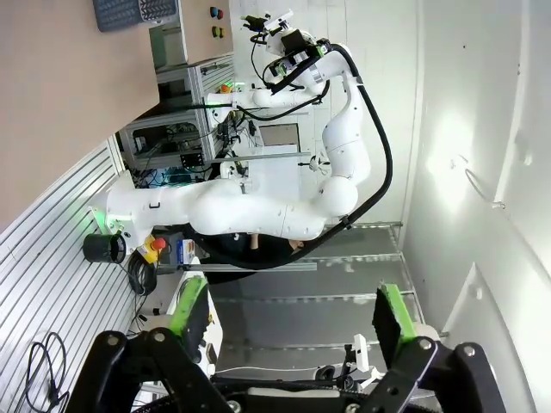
[INFO] depth of point (470, 90) (m): 2.7
[INFO] camera range to point (37, 152) (m): 0.4
[INFO] point (504, 197) camera range (m): 2.4
[INFO] point (17, 184) distance to camera (m): 0.4
[INFO] point (418, 49) observed depth (m): 3.4
[INFO] depth reading for point (458, 107) (m): 3.0
